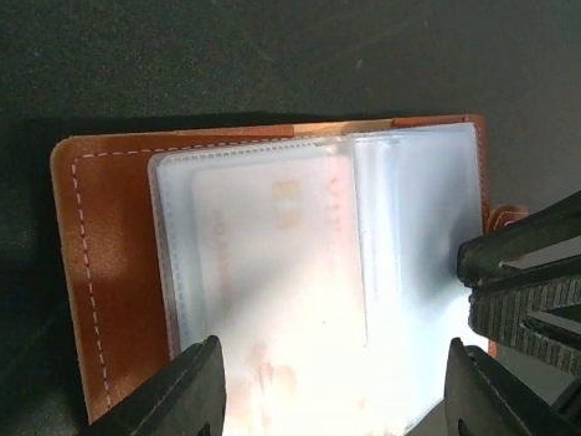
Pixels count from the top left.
The nearer to the camera, of the point at column 519, row 254 and the pockets seen at column 338, row 434, is the pockets seen at column 338, row 434.
The z-distance from the camera to the point at column 18, row 318 is 0.098 m.
As the crow flies, the point at column 92, row 396 to the pockets seen at column 338, row 434 is 0.069 m.
Between the point at column 274, row 90 and the point at column 91, row 10, the object deeper in the scene is the point at column 274, row 90.
The camera sees the point at column 205, row 99 at a depth of 0.119 m.
From where the picture was taken, the point at column 47, row 417 is about 0.103 m away.
The z-distance from the camera to the point at column 92, row 396 is 0.103 m.
